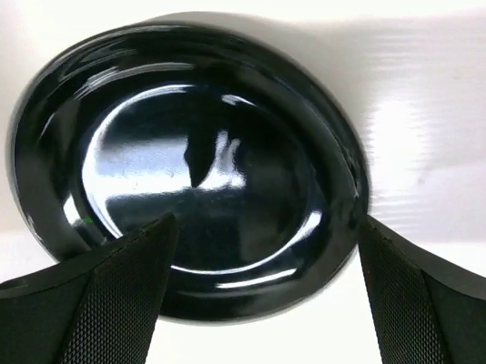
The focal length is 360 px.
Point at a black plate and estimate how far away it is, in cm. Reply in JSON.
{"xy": [186, 119], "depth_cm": 13.9}
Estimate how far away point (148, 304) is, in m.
0.12
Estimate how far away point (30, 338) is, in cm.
6.3
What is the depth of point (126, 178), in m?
0.15
